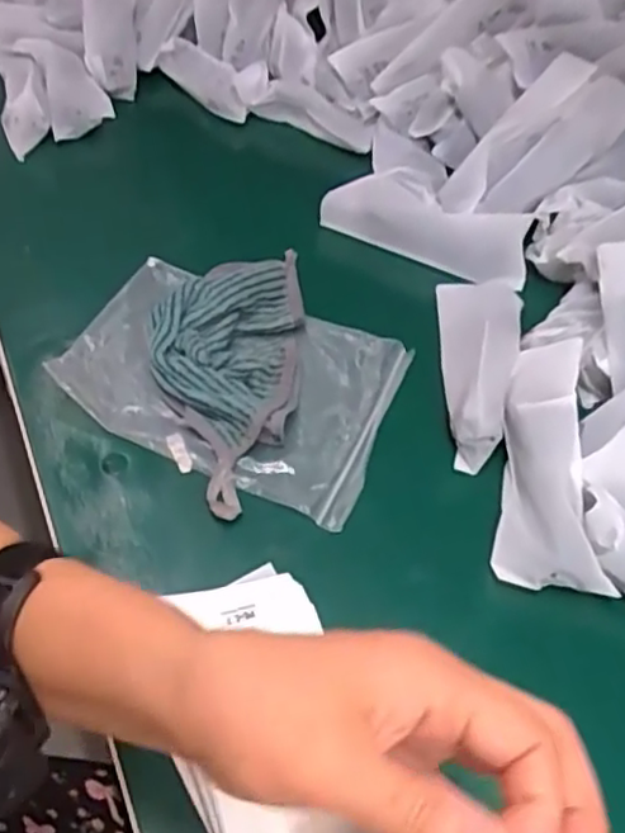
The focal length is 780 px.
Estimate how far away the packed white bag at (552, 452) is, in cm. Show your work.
Endpoints: (525, 350), (559, 586)
Actual size ≈ 13.5 cm
Size in the image = √((559 − 525)² + (586 − 350)²) = 238 px
Depth = focal length × actual size / size in the image = 780 × 13.5 / 238 = 44.2 cm
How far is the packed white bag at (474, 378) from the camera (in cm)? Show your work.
Endpoints: (468, 284), (478, 472)
Actual size ≈ 12.2 cm
Size in the image = √((478 − 468)² + (472 − 284)²) = 188 px
Depth = focal length × actual size / size in the image = 780 × 12.2 / 188 = 50.6 cm
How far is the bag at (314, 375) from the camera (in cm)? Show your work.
Endpoints: (114, 295), (356, 503)
Actual size ≈ 20.5 cm
Size in the image = √((356 − 114)² + (503 − 295)²) = 319 px
Depth = focal length × actual size / size in the image = 780 × 20.5 / 319 = 50.1 cm
